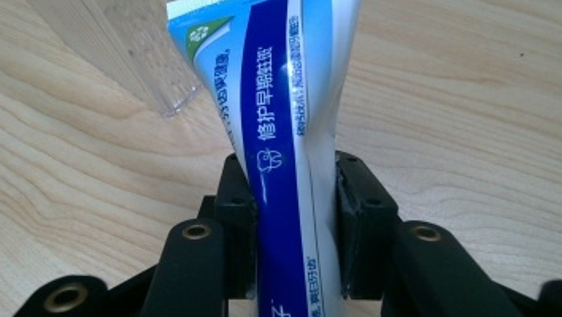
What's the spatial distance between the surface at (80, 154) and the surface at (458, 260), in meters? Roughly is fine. 0.18 meters or so.
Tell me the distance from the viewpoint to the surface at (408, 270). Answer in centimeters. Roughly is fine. About 6 centimeters from the camera.
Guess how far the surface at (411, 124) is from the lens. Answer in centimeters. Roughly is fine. Maybe 18 centimeters.
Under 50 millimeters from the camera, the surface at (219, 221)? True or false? false
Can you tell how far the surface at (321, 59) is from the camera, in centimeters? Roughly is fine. I'd say 7 centimeters.
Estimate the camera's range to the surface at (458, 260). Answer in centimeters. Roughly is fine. 6 centimeters.
